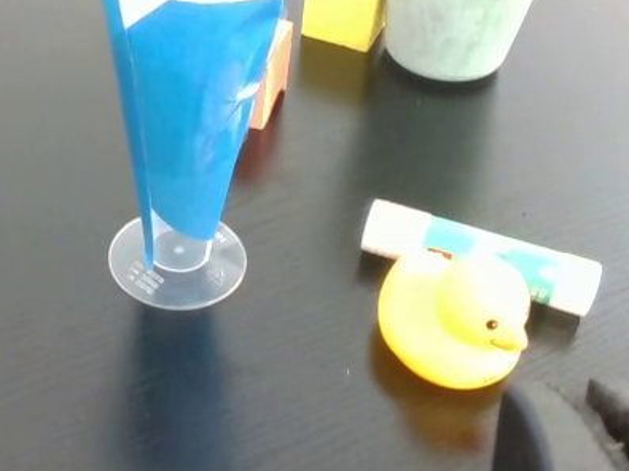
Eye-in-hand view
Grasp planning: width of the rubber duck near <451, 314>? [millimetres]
50

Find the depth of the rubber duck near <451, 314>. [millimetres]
320

